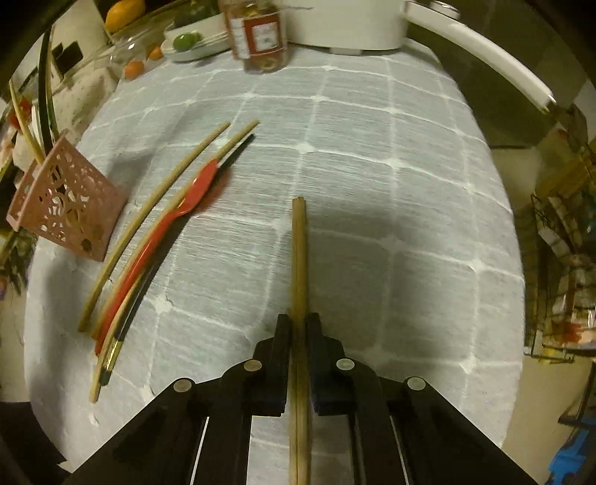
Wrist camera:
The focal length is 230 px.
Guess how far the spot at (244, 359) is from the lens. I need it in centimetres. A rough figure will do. It's roughly 13 centimetres from the lens.
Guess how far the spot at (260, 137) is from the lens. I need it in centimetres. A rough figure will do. It's roughly 17 centimetres from the lens.
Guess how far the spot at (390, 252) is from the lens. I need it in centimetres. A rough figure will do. It's roughly 14 centimetres from the lens.
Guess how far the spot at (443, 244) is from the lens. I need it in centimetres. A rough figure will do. It's roughly 14 centimetres from the lens.
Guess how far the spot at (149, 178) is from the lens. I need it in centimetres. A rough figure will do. It's roughly 17 centimetres from the lens.
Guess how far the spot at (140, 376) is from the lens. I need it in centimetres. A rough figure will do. It's roughly 12 centimetres from the lens.
